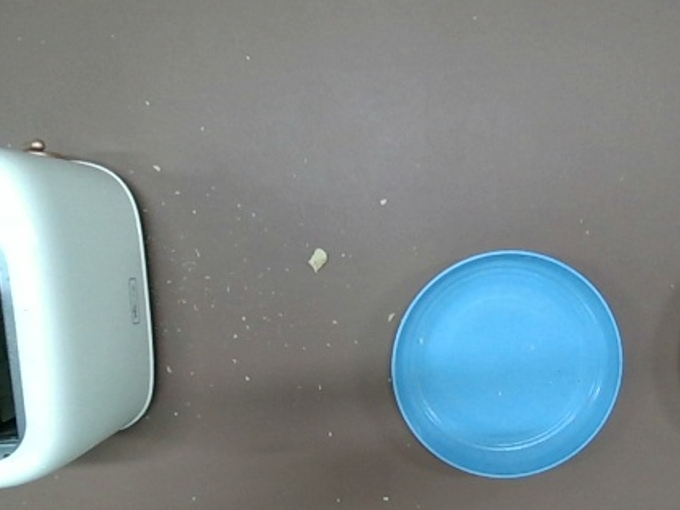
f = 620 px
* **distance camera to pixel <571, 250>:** 53.0 cm
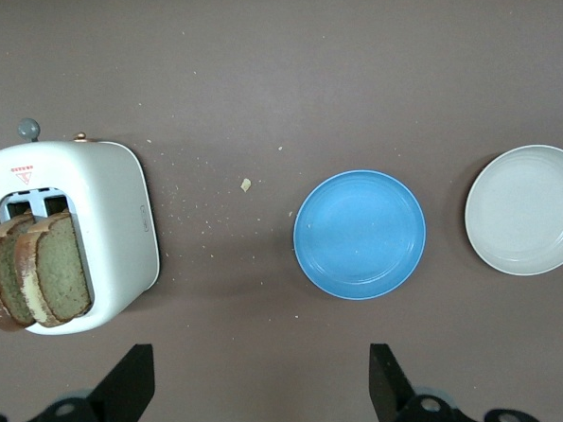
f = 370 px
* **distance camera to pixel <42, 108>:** 54.2 cm
